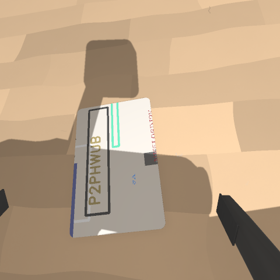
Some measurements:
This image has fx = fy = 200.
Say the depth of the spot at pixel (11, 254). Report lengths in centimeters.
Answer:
About 11.4cm.
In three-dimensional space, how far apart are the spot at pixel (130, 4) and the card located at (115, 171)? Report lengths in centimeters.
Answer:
About 16.5cm.
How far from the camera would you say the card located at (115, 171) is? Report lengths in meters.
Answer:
About 0.123m.
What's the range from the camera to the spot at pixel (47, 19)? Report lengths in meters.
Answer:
About 0.206m.
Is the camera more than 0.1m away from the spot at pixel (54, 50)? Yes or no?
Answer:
Yes.
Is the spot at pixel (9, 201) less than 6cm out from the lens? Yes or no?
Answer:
No.
